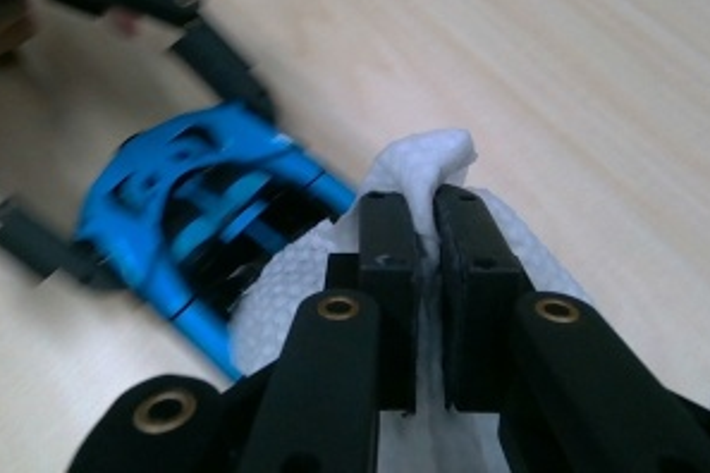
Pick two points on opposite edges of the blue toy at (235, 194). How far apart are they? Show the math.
Real size ≈ 6.1 cm
Edge pixels: (148, 299), (285, 136)
Apparent size = √((285 − 148)² + (299 − 136)²) = 213 px
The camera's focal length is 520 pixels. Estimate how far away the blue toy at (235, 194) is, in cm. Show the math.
Distance = focal length × real size / apparent size = 520 × 6.1 / 213 = 14.9 cm
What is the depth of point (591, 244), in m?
0.17
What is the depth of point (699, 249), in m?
0.17
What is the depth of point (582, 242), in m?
0.17
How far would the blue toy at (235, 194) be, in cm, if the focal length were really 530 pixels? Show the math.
Distance = focal length × real size / apparent size = 530 × 6.1 / 213 = 15.2 cm
